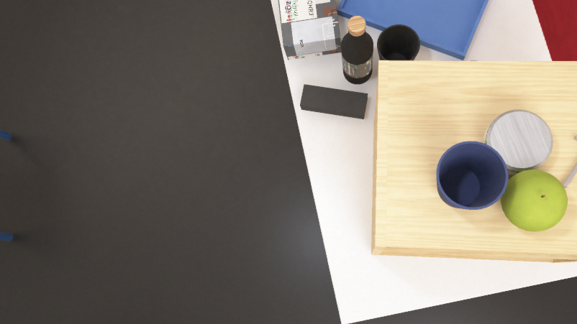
Please estimate how far the block at x=334, y=101 lies from the bottle at x=357, y=52. (in inches) Number only.
5.7
Depth comparison between the tray at x=422, y=8 and the bottle at x=357, y=52: which is farther?
tray
Depth to the block at x=334, y=101, please. (in inches) Number only.
46.1
